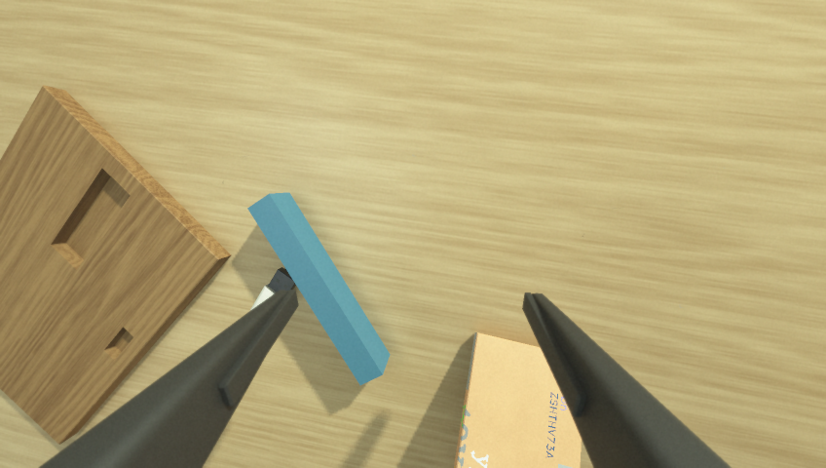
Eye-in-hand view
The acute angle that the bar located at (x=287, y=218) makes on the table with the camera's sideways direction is 59 degrees.
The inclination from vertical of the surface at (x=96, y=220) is 90 degrees.
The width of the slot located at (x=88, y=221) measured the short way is 0.02 metres.
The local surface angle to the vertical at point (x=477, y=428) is 61 degrees.
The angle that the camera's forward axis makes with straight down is 12 degrees.
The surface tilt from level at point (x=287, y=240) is 0 degrees.
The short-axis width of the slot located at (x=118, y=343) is 0.01 metres.
